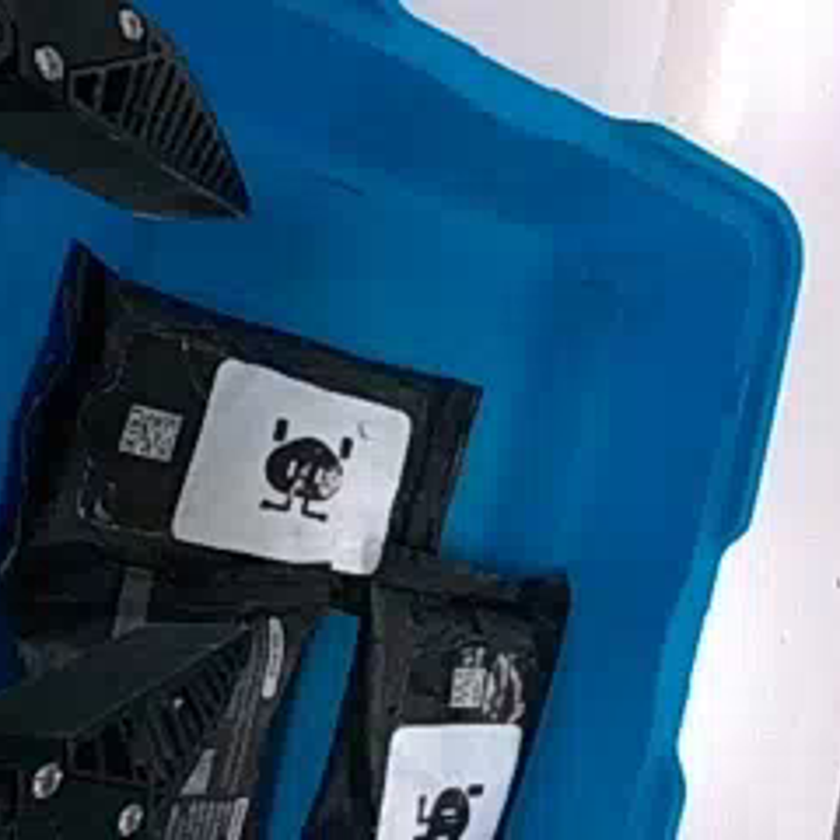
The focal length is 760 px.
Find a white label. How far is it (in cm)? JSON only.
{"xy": [302, 446], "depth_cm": 24.7}
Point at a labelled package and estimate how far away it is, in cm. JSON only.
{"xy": [229, 446], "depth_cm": 23.5}
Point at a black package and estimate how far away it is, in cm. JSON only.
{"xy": [463, 628], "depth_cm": 26.5}
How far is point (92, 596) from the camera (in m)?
0.22
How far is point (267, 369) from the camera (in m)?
0.24
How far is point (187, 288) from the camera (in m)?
0.24
